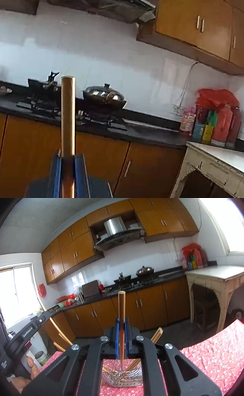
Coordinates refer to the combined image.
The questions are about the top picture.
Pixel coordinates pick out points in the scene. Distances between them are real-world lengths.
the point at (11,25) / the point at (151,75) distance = 4 feet
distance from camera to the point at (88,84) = 6 feet
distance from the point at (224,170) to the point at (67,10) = 5 feet
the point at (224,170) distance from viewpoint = 3 feet
